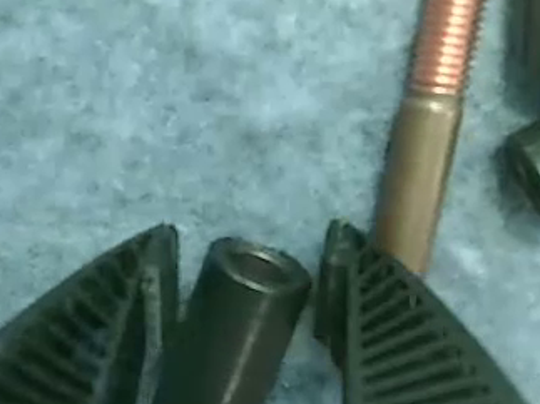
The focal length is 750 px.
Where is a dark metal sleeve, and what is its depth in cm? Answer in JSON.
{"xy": [251, 292], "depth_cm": 11.4}
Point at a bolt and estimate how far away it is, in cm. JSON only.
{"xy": [425, 132], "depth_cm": 11.4}
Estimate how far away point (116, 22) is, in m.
0.12
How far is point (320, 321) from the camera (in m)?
0.12
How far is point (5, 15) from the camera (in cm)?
12.1
